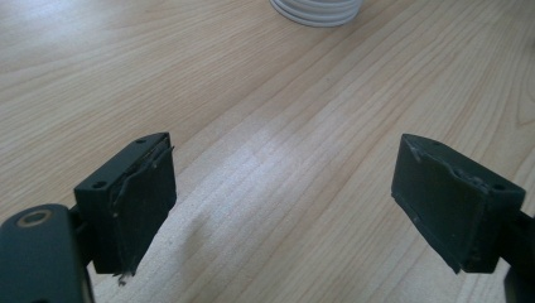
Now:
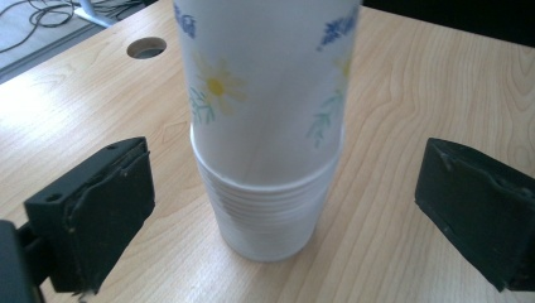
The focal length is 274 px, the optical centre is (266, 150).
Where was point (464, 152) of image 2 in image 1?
on the gripper
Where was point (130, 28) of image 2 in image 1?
out of view
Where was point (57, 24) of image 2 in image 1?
out of view
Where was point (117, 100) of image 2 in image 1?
out of view
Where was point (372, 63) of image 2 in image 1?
out of view
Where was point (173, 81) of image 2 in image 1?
out of view
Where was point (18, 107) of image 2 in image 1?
out of view
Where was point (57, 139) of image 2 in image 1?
out of view
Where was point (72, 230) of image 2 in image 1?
on the gripper
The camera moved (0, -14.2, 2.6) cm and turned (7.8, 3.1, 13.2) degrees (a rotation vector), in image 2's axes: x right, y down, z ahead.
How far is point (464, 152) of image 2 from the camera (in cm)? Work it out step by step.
In image 1: it moves with the camera, so can't triangulate
Depth ≈ 7.1 cm
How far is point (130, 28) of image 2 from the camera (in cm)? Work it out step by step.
In image 1: out of view, so can't triangulate
Depth ≈ 37.1 cm
